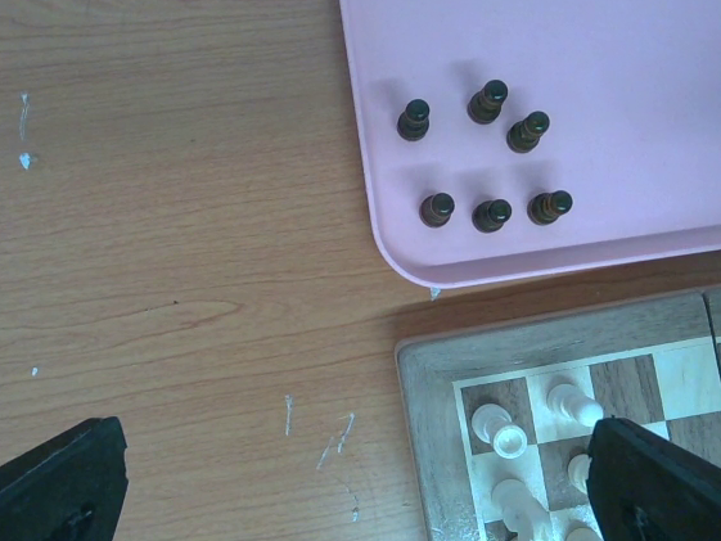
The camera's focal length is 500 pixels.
est. distance the surface at (x=158, y=523) to the surface at (x=296, y=522) ... 6.8 cm.
the surface at (x=296, y=522) z-depth ... 24.7 cm.
estimated depth of the surface at (x=122, y=397) ... 24.9 cm.
the surface at (x=582, y=172) depth ... 25.5 cm.
depth to the surface at (x=701, y=312) ... 22.9 cm.
viewer distance to the surface at (x=288, y=58) ... 25.7 cm.
camera-to-surface at (x=158, y=523) distance ... 24.6 cm.
